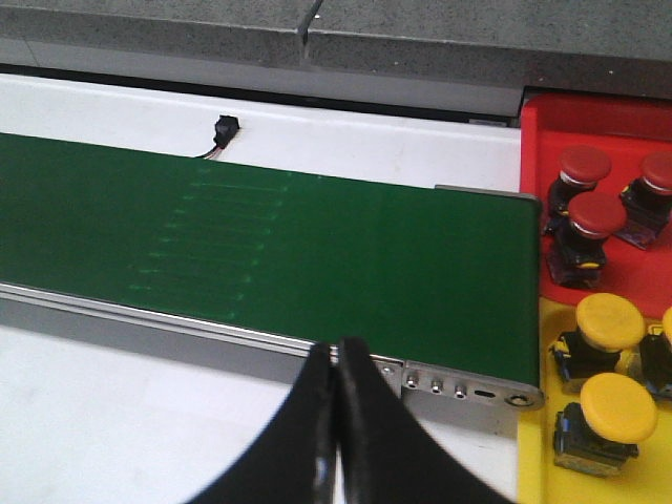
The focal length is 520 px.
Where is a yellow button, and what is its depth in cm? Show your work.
Pixel: (620, 408)
Endpoints: (611, 440), (625, 376)
Size in pixels = √((625 − 611)² + (440 − 376)²) = 66 px
True size ≈ 3.7 cm
Distance from the camera = focal length × true size ÷ size in pixels = 520 × 3.7 ÷ 66 = 29.2 cm
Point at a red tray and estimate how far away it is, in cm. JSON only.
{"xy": [628, 128], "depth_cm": 51.2}
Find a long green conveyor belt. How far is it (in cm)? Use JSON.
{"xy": [421, 272], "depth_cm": 35.1}
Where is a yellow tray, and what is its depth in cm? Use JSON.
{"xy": [645, 480], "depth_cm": 32.0}
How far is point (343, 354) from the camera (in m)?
0.105
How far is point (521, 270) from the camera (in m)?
0.347
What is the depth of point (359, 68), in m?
0.527
